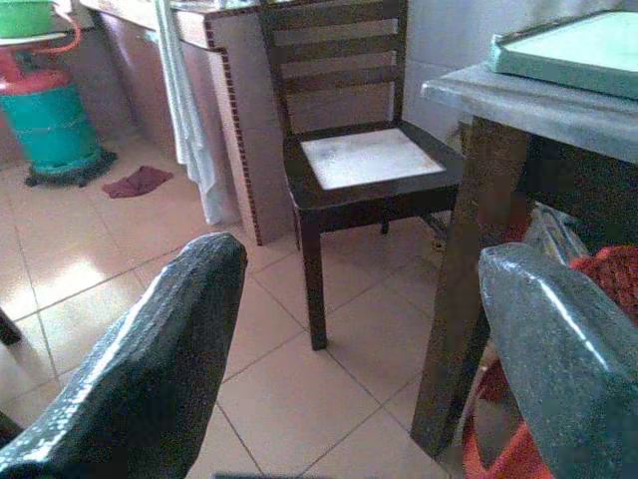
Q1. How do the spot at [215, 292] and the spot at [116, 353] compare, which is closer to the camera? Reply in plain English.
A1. Of the spot at [215, 292] and the spot at [116, 353], the camera is closer to the spot at [116, 353].

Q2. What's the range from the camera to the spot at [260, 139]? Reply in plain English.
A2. The spot at [260, 139] appears at a camera distance of 113.7 centimetres.

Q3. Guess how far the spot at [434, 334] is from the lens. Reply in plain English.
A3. In this image, the depth of the spot at [434, 334] is roughly 61.1 centimetres.

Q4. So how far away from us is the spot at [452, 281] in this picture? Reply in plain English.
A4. Relative to the camera, the spot at [452, 281] sits at a depth of 52.8 centimetres.

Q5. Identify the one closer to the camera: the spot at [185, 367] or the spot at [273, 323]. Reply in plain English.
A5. The nearer to the camera, of the spot at [185, 367] and the spot at [273, 323], is the spot at [185, 367].

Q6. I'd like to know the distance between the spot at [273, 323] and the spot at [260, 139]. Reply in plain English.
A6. Straight-line distance, the spot at [273, 323] to the spot at [260, 139]: 50.9 centimetres.

